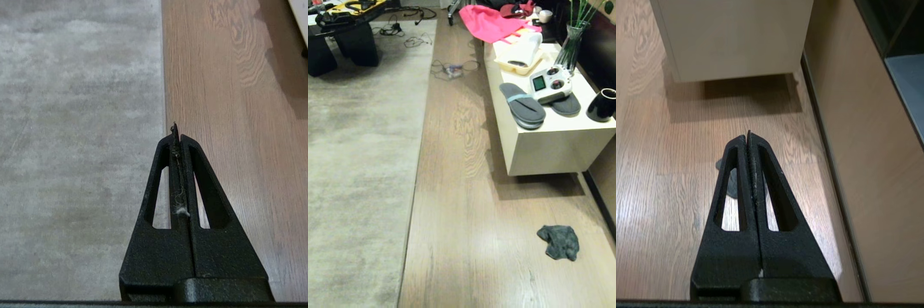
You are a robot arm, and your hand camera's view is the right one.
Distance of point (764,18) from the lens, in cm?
about 67.6cm

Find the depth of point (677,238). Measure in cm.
about 68.7cm

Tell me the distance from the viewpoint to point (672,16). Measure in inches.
about 24.2in

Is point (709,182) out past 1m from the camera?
no

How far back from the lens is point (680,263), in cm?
about 66.0cm

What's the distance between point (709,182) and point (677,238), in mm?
about 173mm

